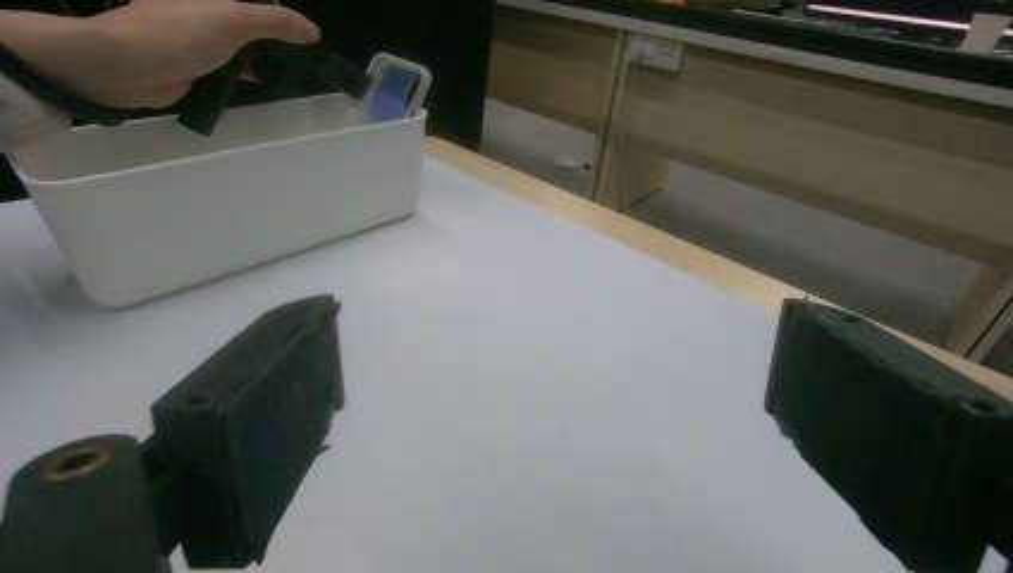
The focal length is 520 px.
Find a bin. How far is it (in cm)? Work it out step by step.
Location: (237, 204)
Edges: (43, 220), (421, 147)
Size in the image = √((421 - 43)² + (220 - 147)²) = 385 px
Physical size ≈ 26.0 cm
Depth = focal length × physical size / size in the image = 520 × 26.0 / 385 = 35.1 cm
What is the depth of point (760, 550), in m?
0.24
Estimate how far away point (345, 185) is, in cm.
41.7
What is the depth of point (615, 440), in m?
0.29
